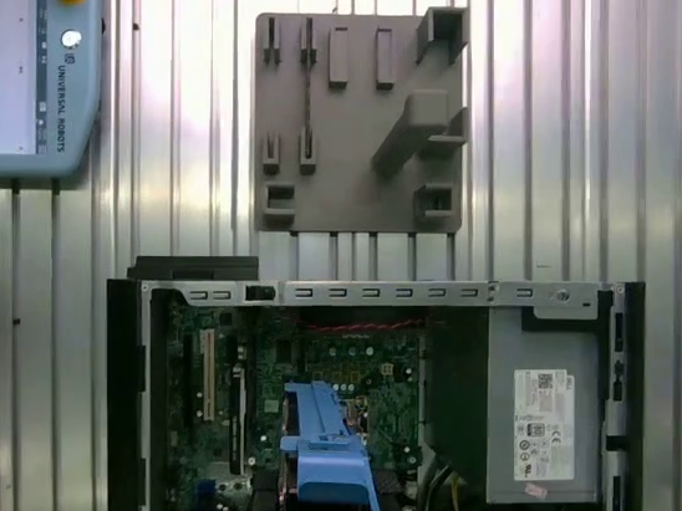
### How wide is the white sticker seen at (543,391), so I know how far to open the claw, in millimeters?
~43 mm

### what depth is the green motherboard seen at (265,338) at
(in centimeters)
~48.3 cm

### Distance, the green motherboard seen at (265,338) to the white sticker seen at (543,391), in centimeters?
~24.6 cm

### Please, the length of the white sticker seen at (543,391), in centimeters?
~7.8 cm

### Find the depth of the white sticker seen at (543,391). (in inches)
~13.6 in

